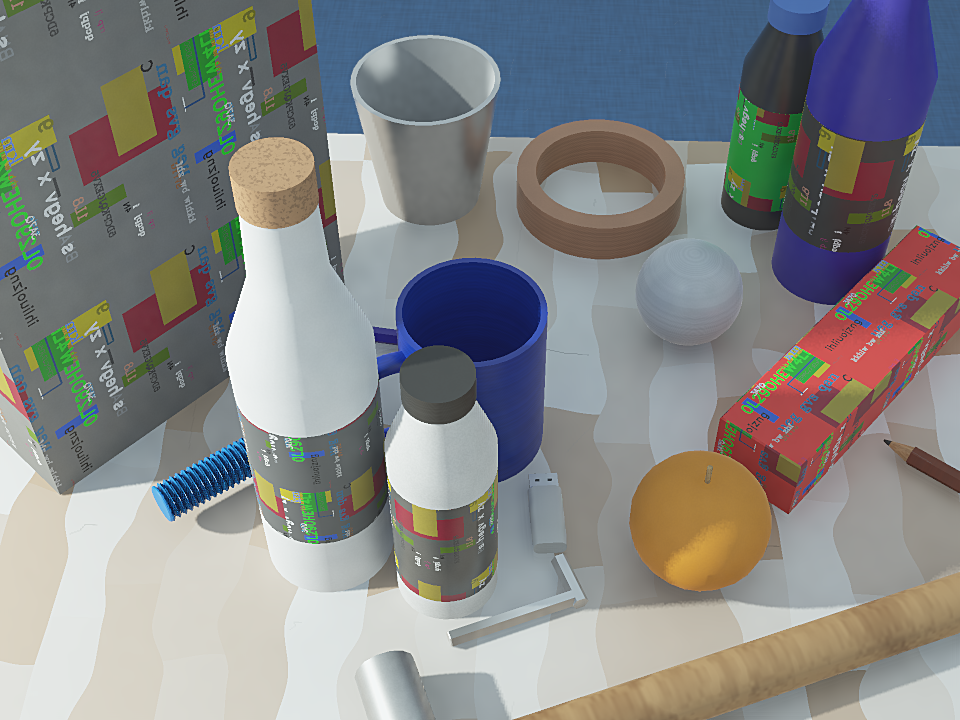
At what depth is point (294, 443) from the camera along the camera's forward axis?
539 mm

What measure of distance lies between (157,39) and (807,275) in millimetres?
371

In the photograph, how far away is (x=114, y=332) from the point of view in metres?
0.628

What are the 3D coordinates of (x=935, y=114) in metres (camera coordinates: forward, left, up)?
(1.922, -0.654, 0.353)

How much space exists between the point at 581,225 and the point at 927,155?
23.8cm

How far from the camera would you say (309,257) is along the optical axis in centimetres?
48.9

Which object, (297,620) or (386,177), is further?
(386,177)

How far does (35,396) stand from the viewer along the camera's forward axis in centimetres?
61.1

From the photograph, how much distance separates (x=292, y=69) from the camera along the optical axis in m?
0.624

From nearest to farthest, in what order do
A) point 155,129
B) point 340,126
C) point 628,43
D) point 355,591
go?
point 155,129, point 355,591, point 340,126, point 628,43

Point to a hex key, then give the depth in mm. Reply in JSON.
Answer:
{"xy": [530, 610], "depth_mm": 606}

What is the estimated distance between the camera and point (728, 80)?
1.980 m

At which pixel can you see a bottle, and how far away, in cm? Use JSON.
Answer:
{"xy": [443, 486], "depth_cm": 53.7}

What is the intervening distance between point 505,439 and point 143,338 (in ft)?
0.594

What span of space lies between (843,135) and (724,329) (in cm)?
11.5

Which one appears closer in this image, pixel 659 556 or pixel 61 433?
pixel 659 556

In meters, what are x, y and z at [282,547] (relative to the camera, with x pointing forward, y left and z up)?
(0.605, 0.089, -0.085)

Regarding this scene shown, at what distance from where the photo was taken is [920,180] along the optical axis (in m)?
0.813

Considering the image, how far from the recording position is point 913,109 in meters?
0.648
